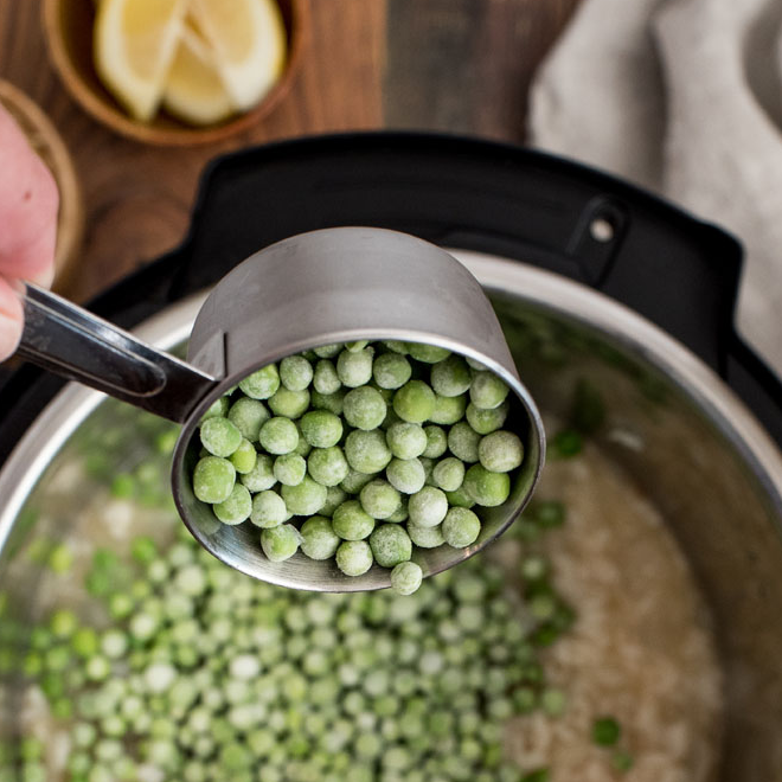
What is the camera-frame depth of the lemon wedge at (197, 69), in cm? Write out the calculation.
Edges: (185, 25), (225, 120)
Physical span across the line of sight ≈ 3.1 cm
Span in the image = √((225 − 185)² + (120 − 25)²) = 103 px
Focal length ≈ 2770 px
Distance = focal length × physical span / span in the image = 2770 × 3.1 / 103 = 83.4 cm
